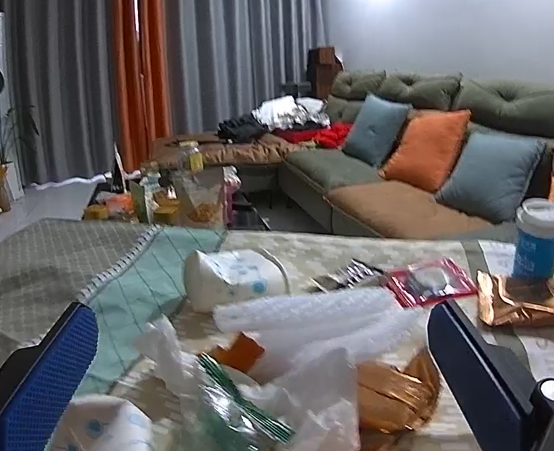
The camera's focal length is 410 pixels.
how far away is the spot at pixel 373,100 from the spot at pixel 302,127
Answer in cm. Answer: 75.4 cm
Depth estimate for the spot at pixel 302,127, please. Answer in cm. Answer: 282.7 cm
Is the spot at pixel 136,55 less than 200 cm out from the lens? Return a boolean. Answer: false
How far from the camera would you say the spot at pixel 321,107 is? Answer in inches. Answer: 117.9 in
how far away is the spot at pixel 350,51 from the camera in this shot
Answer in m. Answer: 3.182 m
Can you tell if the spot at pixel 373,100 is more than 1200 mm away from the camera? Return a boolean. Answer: true
